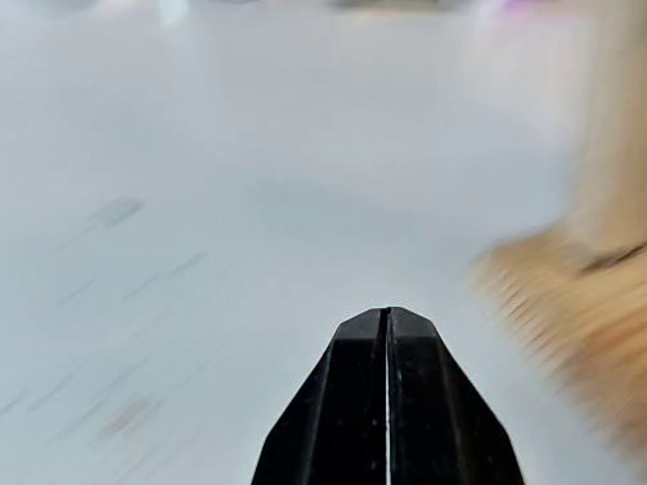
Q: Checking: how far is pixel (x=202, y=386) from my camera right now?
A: 13.9 centimetres or so.
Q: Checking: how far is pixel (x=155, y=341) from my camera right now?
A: 15.4 centimetres or so.
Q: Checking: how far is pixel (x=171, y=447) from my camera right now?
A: 12.3 centimetres or so.
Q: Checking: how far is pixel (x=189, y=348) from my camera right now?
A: 15.1 centimetres or so.
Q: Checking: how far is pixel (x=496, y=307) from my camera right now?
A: 16.5 centimetres or so.
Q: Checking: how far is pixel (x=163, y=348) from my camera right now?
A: 15.1 centimetres or so.
